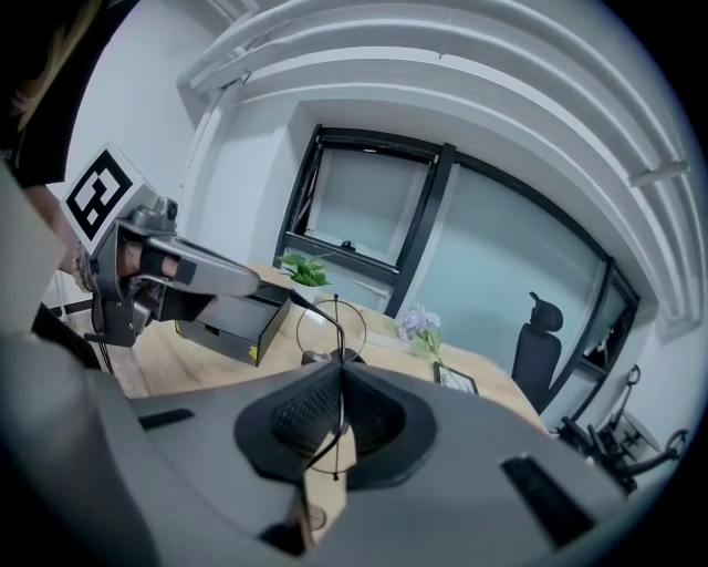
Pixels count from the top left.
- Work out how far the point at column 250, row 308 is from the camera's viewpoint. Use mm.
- 356 millimeters
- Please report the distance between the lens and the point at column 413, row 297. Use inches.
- 41 inches
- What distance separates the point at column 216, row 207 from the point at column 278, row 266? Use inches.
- 26 inches
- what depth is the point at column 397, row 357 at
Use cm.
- 47 centimeters
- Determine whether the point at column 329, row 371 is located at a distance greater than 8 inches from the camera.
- no
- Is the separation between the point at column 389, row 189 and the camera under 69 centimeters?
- no
